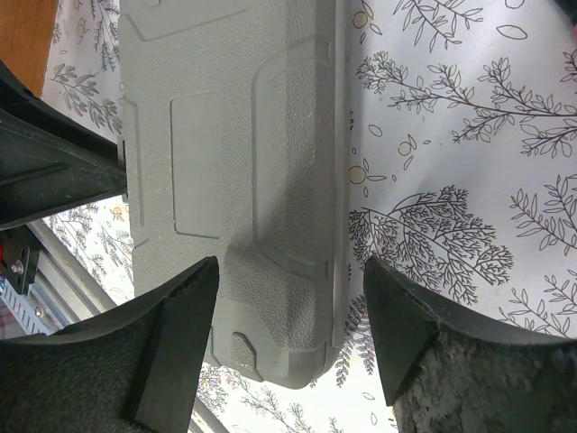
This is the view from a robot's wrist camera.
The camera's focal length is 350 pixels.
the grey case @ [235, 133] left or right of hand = left
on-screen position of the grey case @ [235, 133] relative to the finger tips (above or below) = above
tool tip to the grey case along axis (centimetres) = 4.2
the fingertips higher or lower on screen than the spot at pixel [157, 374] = higher
